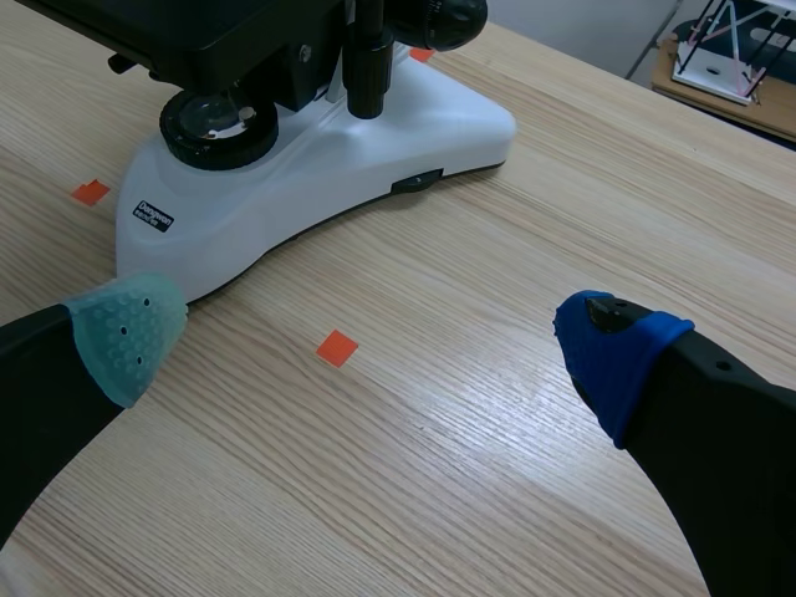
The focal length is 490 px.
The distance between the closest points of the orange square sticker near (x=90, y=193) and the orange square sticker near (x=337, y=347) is 20 centimeters.
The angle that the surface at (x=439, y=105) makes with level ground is 10°.
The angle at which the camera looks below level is 60°.
